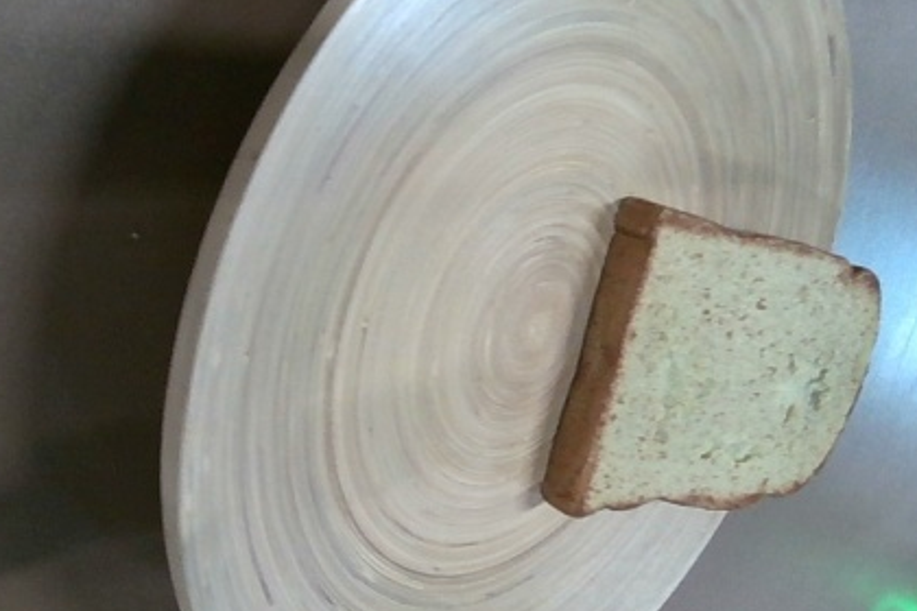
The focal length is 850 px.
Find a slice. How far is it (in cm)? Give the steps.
Location: (728, 372)
Opposite edges: (682, 504), (757, 235)
Apparent size = sqrt((757 - 682)^2 + (504 - 235)^2) = 279 px
True size ≈ 10.9 cm
Depth = focal length * true size / apparent size = 850 * 10.9 / 279 = 33.2 cm
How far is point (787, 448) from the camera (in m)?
0.35
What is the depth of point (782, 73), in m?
0.30
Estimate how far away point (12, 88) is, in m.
0.17
